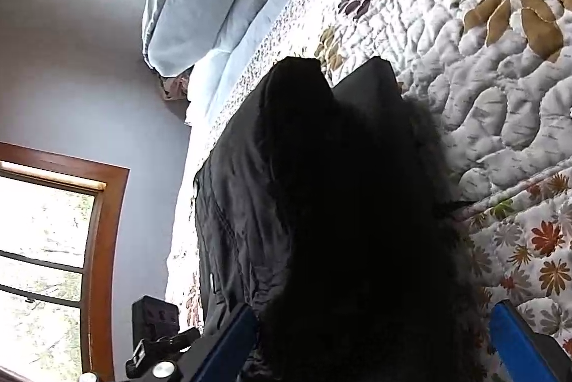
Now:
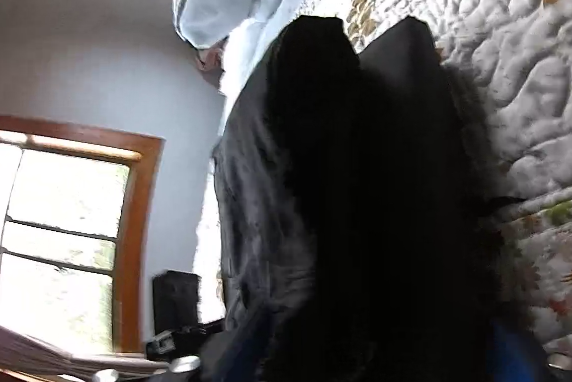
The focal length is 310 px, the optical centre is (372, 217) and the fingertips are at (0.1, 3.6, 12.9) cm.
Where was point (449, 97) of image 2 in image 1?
[410, 124]
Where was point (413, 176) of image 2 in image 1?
[386, 185]
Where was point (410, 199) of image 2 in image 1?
[385, 203]
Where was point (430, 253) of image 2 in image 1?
[403, 244]
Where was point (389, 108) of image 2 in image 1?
[364, 132]
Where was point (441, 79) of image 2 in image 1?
[403, 111]
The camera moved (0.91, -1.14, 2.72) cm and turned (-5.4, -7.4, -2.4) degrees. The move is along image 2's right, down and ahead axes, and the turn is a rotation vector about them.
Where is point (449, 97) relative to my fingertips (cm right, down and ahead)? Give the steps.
Match in image 1: (410, 124)
Lens distortion: small
Corrected for the turn = (410, 124) rotated by (5.4, 7.4, 2.4) degrees = (458, 91)
Parallax in x = 458 - 449 = 9 px, too small to triangulate
Estimated depth ~ 13.2 cm
Right of the camera ~ 3.6 cm
Down from the camera ~ -5.5 cm
Offset = (right, down, depth) - fingertips = (3.6, -5.5, 13.2) - (0.1, 3.6, 12.9) = (3.5, -9.1, 0.3) cm
Would the fingertips close on that exact spot? no
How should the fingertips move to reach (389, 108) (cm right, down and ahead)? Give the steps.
Match in image 1: (364, 132)
Lens distortion: too large to triangulate
Estimated depth ~ 12.8 cm
Right of the camera ~ 0.7 cm
Down from the camera ~ -4.7 cm
Offset = (right, down, depth) - fingertips = (0.7, -4.7, 12.8) - (0.1, 3.6, 12.9) = (0.6, -8.3, -0.1) cm
Would the fingertips close on that exact spot? no
